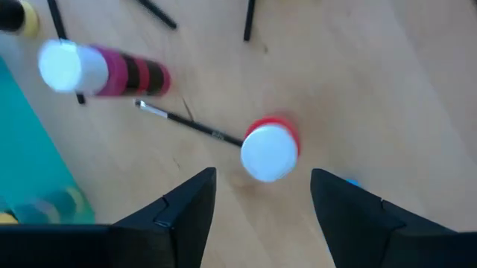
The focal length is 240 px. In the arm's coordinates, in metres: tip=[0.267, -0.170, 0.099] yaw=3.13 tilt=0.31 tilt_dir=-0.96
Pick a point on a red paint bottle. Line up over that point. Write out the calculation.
Red paint bottle: at (270, 150)
Spot straight below the gripper: (264, 174)
Gap right in the picture ~ 0.002 m
Gap up in the picture ~ 0.012 m
Picture right, in the arm's axes = (cos(yaw), sin(yaw)) = (cos(3.13), sin(3.13)) = (-1.000, 0.012)
Picture up, in the arm's axes = (-sin(yaw), cos(yaw)) = (-0.012, -1.000)
Move = gap right * picture right + gap up * picture up = 0.002 * (-1.000, 0.012) + 0.012 * (-0.012, -1.000) = (-0.002, -0.012) m
New position = tip + move = (0.267, -0.170) + (-0.002, -0.012) = (0.265, -0.182) m
Length of the move = sqrt((-0.002)**2 + (-0.012)**2) = 0.012 m
Lined up before the move (within 0.02 m)? 0.012 < 0.02, so yes
